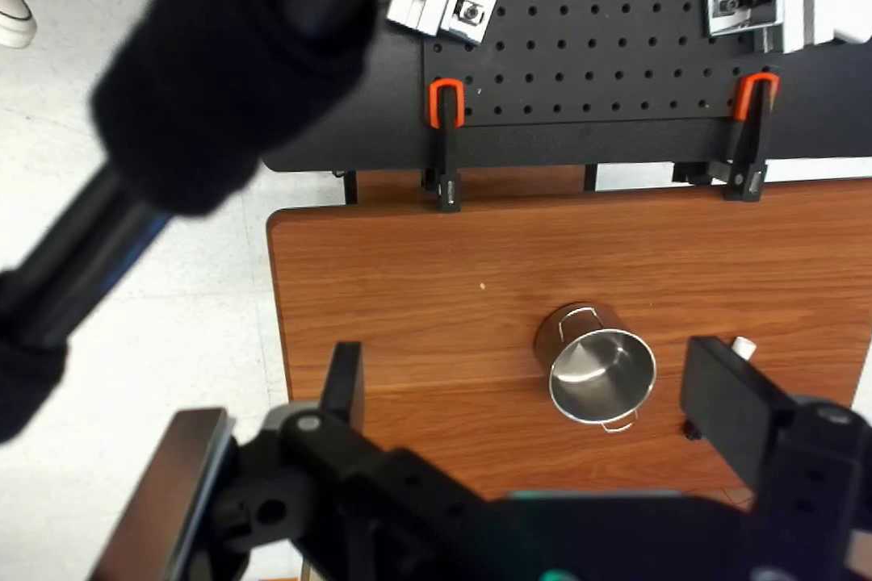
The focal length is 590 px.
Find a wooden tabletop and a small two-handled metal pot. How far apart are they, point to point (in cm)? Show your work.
Wooden tabletop: pixel (407, 283), depth ≈ 55.1 cm
Small two-handled metal pot: pixel (603, 377), depth ≈ 59.2 cm
Difference across the image ≈ 21.6 cm
Depth difference = 59.2 - 55.1 = 4.1 cm
Straight-line distance = √(difference across the image² + depth difference²) = √(21.6² + 4.1²) = 22.0 cm
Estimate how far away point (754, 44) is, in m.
0.497
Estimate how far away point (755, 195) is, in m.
0.518
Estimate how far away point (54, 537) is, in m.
1.631
